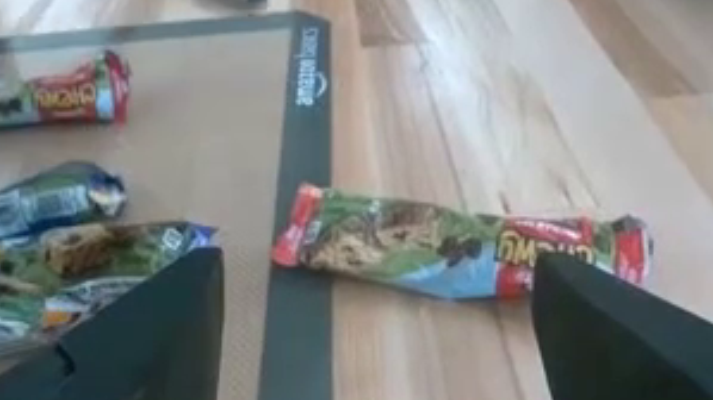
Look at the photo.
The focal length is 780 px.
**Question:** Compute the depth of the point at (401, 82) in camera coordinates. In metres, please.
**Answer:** Depth: 0.423 m.

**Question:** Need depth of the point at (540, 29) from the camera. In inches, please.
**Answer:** Roughly 18.2 in.

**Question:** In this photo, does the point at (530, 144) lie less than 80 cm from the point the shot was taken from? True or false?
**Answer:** true

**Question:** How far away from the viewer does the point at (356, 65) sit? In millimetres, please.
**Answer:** That's 442 mm.

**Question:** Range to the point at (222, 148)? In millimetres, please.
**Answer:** 381 mm, roughly.

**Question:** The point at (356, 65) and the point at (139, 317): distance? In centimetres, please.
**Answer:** approx 37.3 cm

